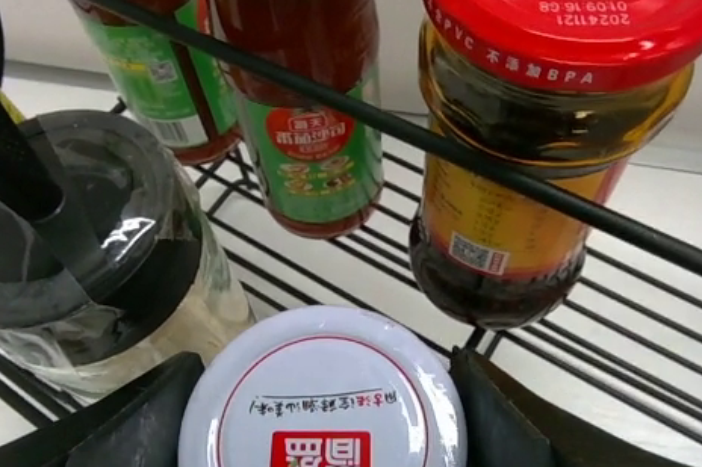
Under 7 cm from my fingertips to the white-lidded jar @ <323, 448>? yes
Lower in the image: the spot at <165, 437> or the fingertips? the spot at <165, 437>
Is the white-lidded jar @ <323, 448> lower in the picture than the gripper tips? yes
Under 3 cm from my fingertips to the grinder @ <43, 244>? no
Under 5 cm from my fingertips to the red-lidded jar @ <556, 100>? no
